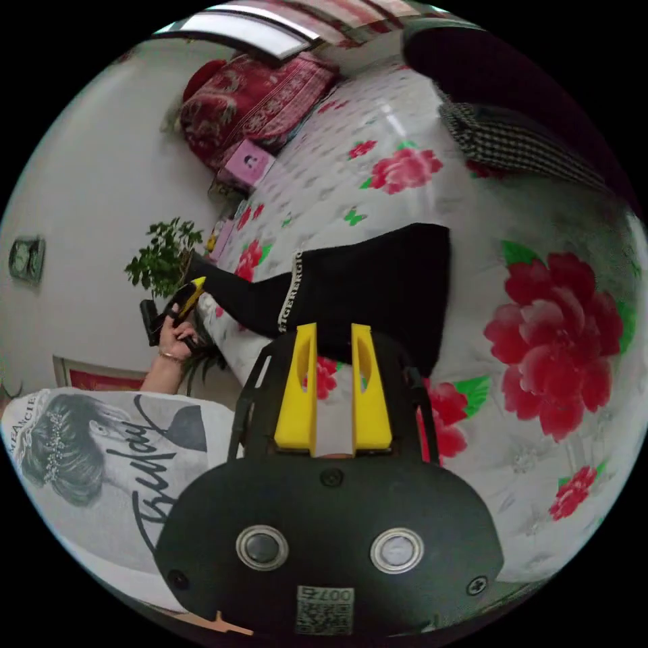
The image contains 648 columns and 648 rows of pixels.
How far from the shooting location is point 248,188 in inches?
32.48

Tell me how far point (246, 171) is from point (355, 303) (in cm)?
100.3

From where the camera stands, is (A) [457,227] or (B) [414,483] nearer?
(B) [414,483]

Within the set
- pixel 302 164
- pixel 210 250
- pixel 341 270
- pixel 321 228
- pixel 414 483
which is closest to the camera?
pixel 414 483

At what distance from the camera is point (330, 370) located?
289mm

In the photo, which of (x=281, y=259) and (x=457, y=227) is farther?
(x=281, y=259)

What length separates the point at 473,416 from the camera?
151mm

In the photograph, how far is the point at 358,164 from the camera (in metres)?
0.341

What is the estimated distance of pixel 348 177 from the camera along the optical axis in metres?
0.353

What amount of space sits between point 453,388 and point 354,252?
0.232m

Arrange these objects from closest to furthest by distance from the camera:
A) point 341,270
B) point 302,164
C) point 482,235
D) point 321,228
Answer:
point 482,235 < point 341,270 < point 321,228 < point 302,164

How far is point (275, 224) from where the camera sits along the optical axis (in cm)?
53.2

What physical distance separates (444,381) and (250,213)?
37.16 inches

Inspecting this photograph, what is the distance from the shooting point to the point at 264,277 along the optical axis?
0.492 m

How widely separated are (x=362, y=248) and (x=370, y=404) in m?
0.251

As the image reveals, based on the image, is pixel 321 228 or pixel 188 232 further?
pixel 188 232

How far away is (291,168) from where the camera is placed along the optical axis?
58.6 cm

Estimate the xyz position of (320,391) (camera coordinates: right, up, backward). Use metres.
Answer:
(-0.007, -0.097, -0.292)

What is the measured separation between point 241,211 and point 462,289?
3.607 ft

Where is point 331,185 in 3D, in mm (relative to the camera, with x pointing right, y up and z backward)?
(17, 357, -387)

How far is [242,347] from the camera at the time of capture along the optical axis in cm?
49.7

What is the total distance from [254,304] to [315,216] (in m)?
0.254

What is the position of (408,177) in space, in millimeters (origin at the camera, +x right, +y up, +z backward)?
(148, 270, -252)
